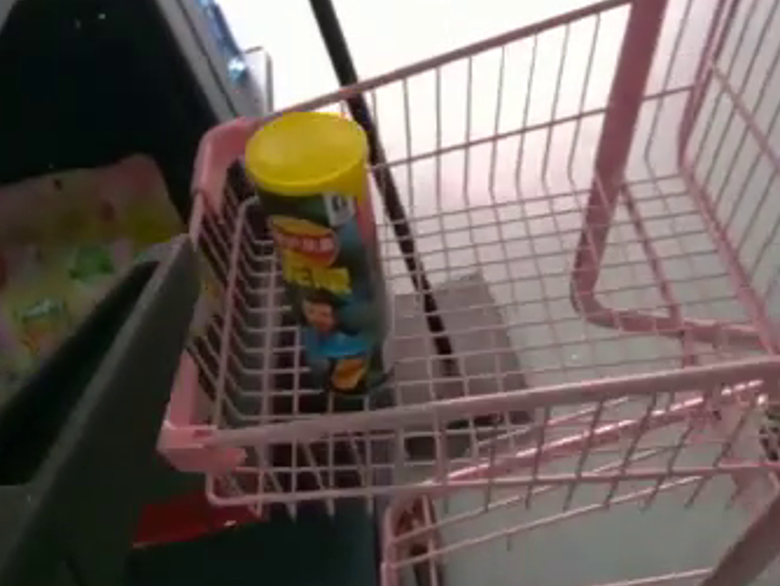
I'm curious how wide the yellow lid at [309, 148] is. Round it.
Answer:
7 centimetres
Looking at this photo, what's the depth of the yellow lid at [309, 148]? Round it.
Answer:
43 centimetres
